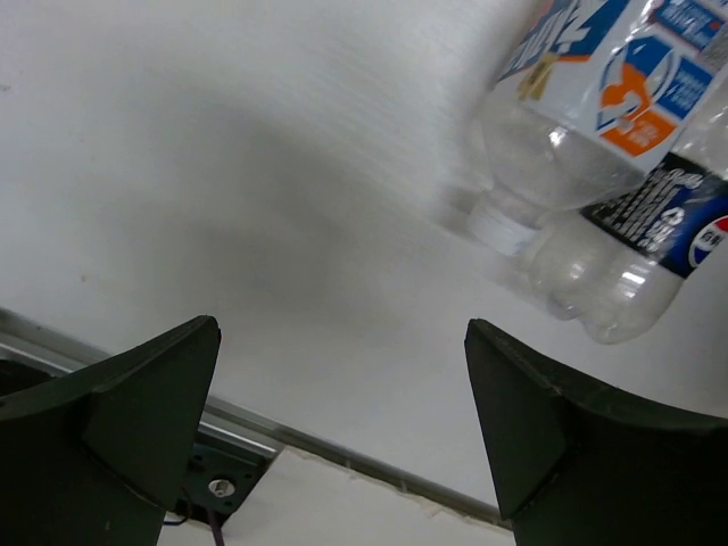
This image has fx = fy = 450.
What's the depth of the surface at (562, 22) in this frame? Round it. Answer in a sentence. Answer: The distance from the camera to the surface at (562, 22) comes out to 16 cm.
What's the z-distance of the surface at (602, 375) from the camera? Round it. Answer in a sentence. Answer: The camera is separated from the surface at (602, 375) by 30 cm.
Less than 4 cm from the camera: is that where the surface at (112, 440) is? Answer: No
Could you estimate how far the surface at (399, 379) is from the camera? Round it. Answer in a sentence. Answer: The depth of the surface at (399, 379) is 30 cm.
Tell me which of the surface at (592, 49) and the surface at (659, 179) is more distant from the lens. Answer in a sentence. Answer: Comparing how far the surface at (592, 49) and the surface at (659, 179) are from the camera, the farther is the surface at (659, 179).
